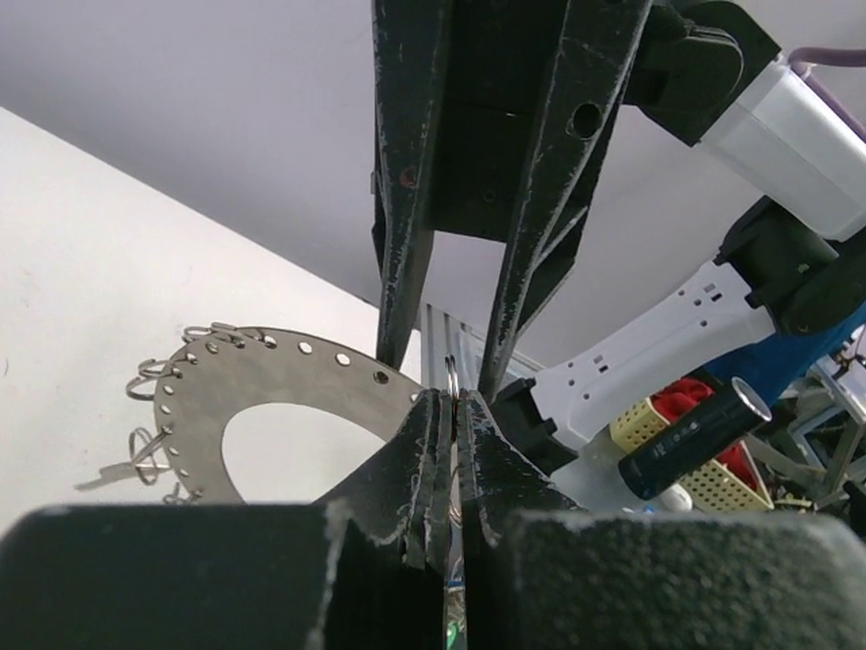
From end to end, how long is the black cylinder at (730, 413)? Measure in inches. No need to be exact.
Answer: approx. 8 in
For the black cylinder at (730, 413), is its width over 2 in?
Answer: yes
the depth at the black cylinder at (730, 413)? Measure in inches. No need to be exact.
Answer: approx. 30 in
